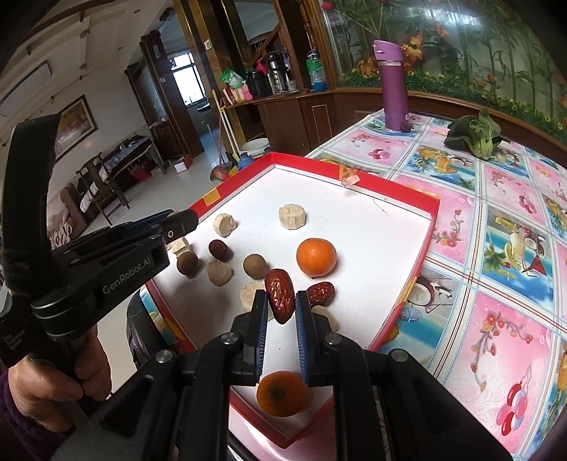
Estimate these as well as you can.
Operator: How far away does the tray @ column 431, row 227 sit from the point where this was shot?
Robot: 0.173 metres
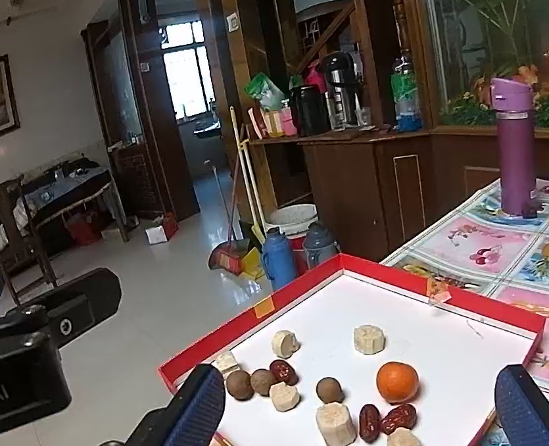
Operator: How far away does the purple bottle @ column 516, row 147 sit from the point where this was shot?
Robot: 0.516 metres
